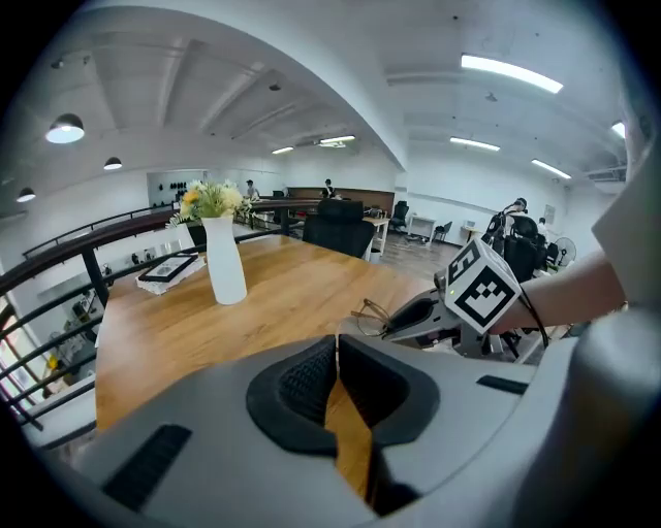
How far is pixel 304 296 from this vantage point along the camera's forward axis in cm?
46.5

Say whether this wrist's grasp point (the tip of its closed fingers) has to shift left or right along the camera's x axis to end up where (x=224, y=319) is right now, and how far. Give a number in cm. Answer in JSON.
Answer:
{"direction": "left", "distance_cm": 28.2}

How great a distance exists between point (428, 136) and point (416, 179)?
1.44 m

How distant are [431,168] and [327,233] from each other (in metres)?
5.25

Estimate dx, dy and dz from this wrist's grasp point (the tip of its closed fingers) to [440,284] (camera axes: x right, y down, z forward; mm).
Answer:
(142, -23, 83)

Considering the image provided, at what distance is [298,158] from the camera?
19.088 ft

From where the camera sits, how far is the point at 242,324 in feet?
1.09

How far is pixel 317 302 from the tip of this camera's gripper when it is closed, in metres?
0.35

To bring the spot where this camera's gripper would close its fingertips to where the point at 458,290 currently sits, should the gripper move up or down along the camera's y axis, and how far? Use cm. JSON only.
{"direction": "up", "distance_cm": 2.3}

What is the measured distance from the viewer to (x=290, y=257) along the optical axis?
73.6 cm

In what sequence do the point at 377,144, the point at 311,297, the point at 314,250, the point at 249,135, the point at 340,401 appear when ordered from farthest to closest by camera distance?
the point at 249,135 > the point at 377,144 > the point at 314,250 > the point at 311,297 > the point at 340,401

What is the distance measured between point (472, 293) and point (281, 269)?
1.967ft

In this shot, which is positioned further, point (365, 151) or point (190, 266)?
point (365, 151)

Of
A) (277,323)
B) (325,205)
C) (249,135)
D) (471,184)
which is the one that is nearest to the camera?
(277,323)

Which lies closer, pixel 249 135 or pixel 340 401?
pixel 340 401

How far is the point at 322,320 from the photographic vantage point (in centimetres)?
38.1

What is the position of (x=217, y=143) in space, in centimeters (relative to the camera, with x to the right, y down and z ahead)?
(-417.0, -426.8, 402.1)

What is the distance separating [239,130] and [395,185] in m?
5.71

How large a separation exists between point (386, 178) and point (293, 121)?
3.53 metres

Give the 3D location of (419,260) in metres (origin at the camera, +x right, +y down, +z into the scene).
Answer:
(1.867, -0.039, 3.133)

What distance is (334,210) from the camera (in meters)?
1.08

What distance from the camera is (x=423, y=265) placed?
2.90 m

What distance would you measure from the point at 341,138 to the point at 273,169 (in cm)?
345.3

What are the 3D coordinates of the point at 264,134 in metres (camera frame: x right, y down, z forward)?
(-2.439, -4.554, 4.370)

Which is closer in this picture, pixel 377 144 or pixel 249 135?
pixel 377 144

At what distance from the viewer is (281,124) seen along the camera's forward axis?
3742 mm

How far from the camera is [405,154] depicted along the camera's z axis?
3.87 metres
